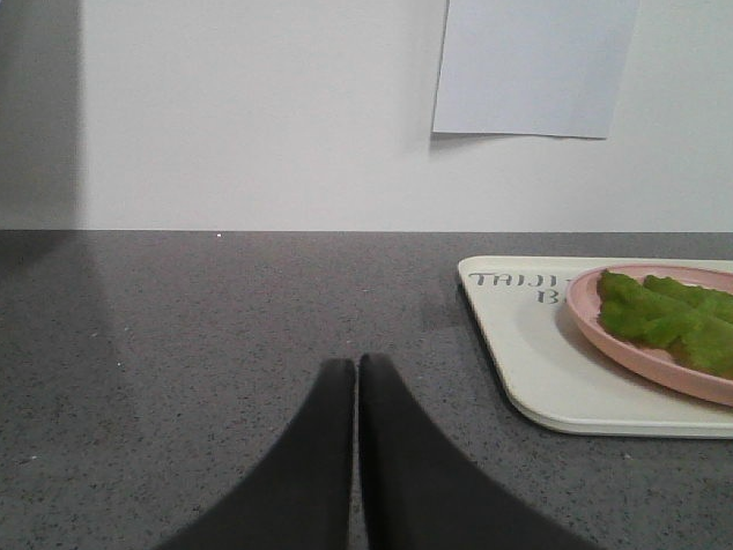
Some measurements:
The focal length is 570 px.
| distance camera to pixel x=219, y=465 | 11.2 inches |
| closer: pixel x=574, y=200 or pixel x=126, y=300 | Pixel x=126, y=300 |
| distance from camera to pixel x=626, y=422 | 12.5 inches |
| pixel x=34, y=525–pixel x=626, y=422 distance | 11.5 inches |
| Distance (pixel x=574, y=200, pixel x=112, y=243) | 20.5 inches |
